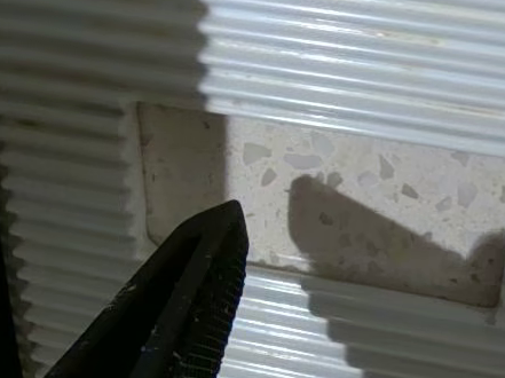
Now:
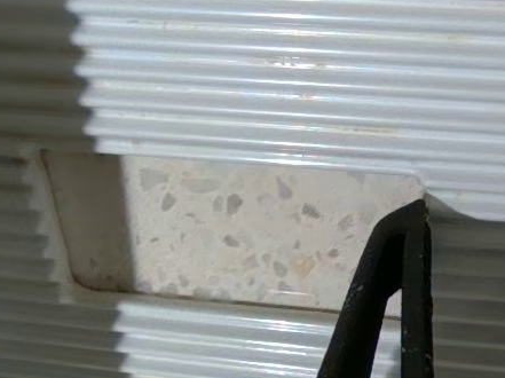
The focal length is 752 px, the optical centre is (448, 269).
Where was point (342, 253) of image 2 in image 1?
[437, 236]
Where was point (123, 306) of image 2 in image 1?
hidden
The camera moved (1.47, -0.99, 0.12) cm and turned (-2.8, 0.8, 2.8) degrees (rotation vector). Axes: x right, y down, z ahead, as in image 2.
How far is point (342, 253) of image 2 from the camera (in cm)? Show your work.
In image 1: (437, 236)
Lens distortion: small
Corrected for the turn = (437, 236) rotated by (2.8, -0.8, -2.8) degrees = (424, 200)
Disparity in x = 424 - 342 = 82 px
Pixels from centre = 424 - 448 = -24 px
Depth = (focal length * move right - pixels from centre * move ahead) / disparity = (752 * 1.47 - (-24) * 0.12) / 82 = (1105.44 - (-2.88)) / 82 = 1108.32 / 82 = 13.5 cm
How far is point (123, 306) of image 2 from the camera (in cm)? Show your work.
In image 1: hidden, so can't triangulate
Estimated depth ~ 14.7 cm
